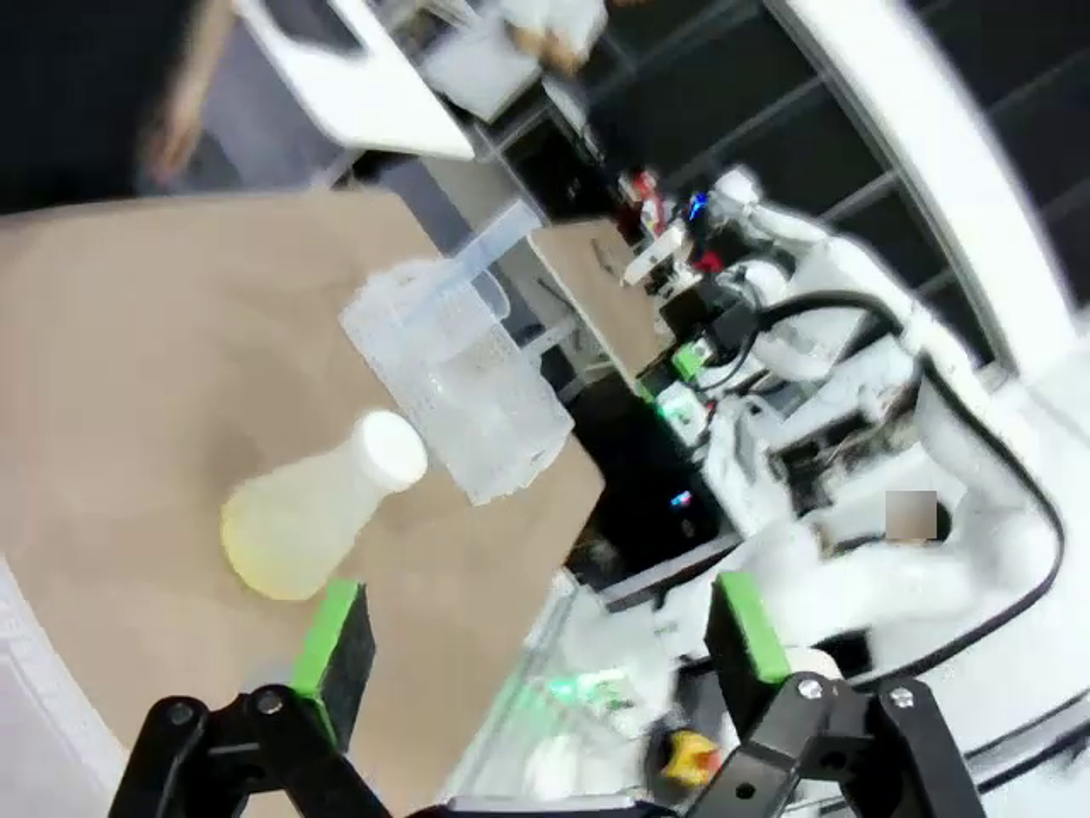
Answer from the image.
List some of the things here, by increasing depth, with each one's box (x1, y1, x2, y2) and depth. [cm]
flask with yellow liquid: [221, 411, 427, 600], 40.1 cm
white plastic basket: [341, 203, 572, 504], 83.1 cm
yellow object: [661, 729, 720, 789], 89.6 cm
white table: [235, 0, 475, 160], 110.3 cm

